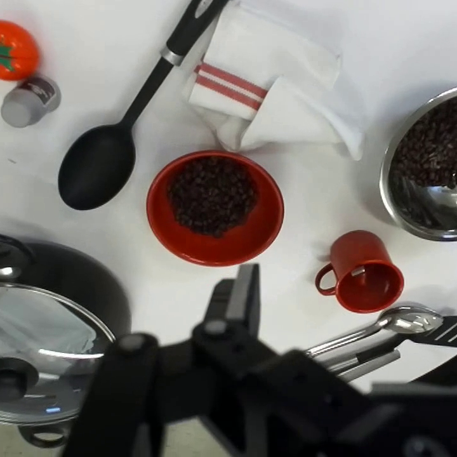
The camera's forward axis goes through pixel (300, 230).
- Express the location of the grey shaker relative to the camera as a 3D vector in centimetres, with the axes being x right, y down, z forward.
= [-28.1, -12.1, 47.7]
